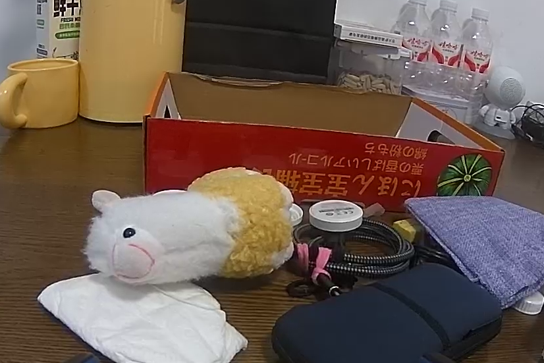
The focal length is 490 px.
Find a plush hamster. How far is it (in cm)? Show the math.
Position in the image: (190, 233)
Opposite edges: (87, 235), (293, 218)
Span in pixels = sqrt((293 - 87)**2 + (235 - 218)**2) = 207 px
Real span ~ 11.8 cm
Distance from the camera = focal length * real span / span in pixels = 490 * 11.8 / 207 = 27.9 cm
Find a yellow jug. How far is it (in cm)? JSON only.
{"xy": [134, 14], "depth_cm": 54.0}
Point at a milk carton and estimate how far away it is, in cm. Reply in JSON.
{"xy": [58, 3], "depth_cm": 59.1}
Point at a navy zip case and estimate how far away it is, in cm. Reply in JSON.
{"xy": [384, 335], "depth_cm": 23.1}
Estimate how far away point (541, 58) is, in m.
0.840
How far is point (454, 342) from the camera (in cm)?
23.8
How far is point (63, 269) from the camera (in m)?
0.301
